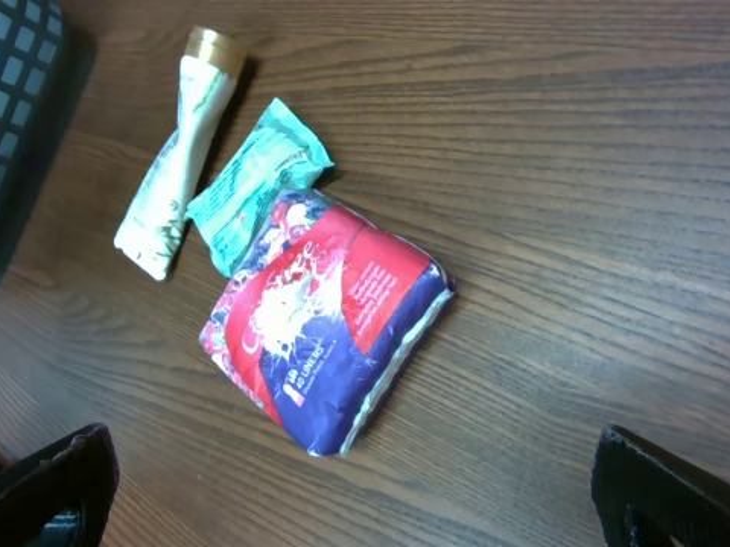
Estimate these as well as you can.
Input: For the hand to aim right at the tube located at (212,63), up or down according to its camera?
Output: up
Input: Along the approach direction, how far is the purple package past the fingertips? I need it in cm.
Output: 18.1 centimetres
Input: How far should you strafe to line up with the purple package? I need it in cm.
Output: left 1.0 centimetres
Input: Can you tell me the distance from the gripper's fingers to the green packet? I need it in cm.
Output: 29.0 centimetres
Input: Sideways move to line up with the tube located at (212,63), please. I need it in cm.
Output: left 11.6 centimetres
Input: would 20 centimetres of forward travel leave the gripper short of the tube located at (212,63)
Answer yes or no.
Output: yes
